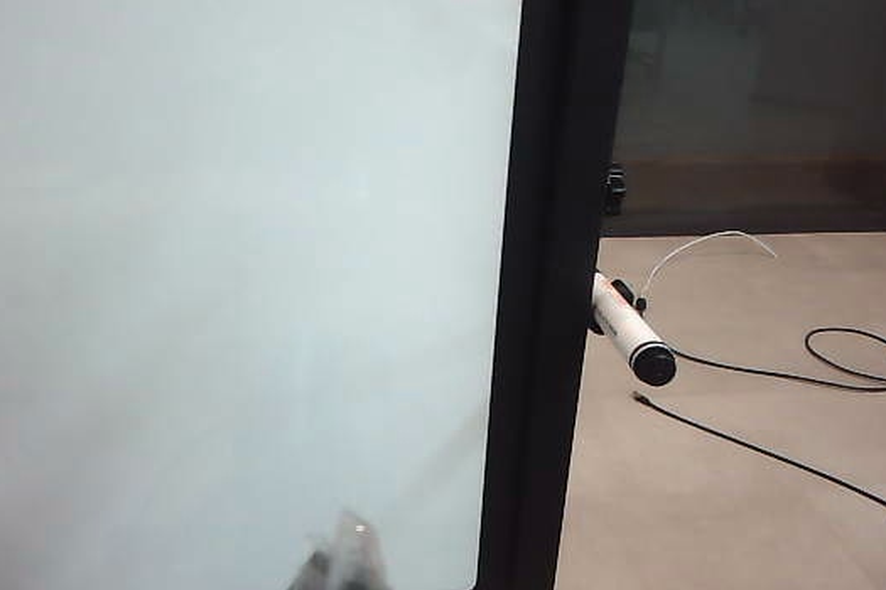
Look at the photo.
From the end effector fingertips to the whiteboard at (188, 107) it is 22.1 cm.
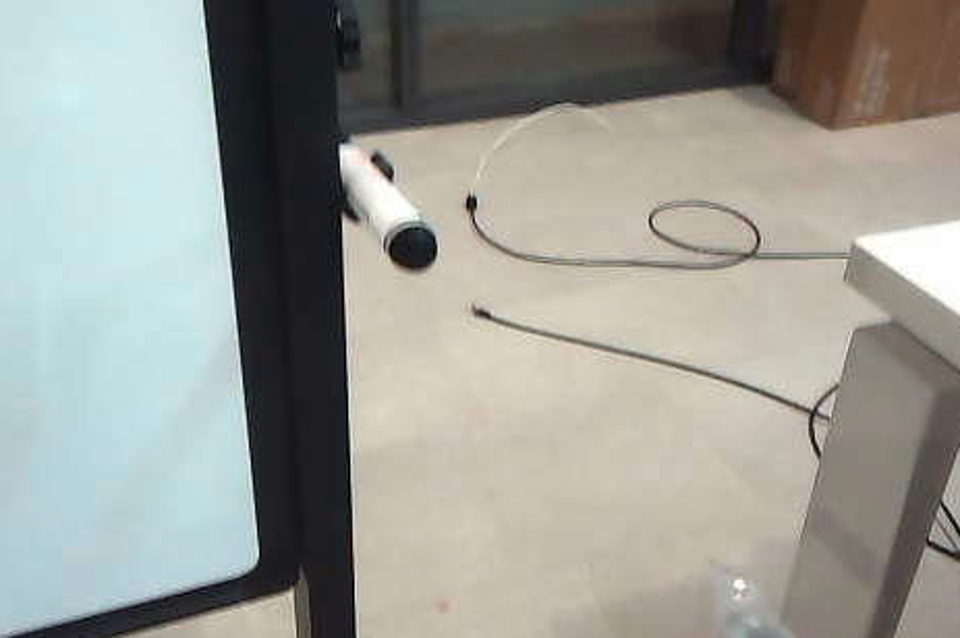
From the end effector fingertips to the whiteboard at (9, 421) it is 26.1 cm.
